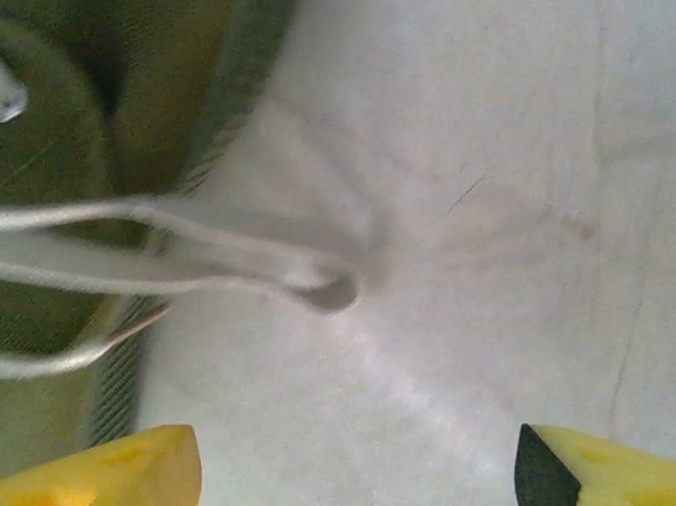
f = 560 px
> For this image, determine the depth of pixel [255, 492]. Report lengths in m. Number only.
0.180
> what depth is pixel [257, 49] at
Report lengths in m. Number only.
0.126
> Where along the depth axis is pixel [384, 69], counting from the camera, in m? Number only.
0.135
> At what distance from the camera does pixel [177, 47] appear, in m? Number only.
0.116
> How far into the scene is pixel [434, 225], counting from the camera, in m? Number only.
0.137
> For this image, is the camera closer to pixel [22, 455] or not, when compared with pixel [411, 81]? Return a boolean.
false
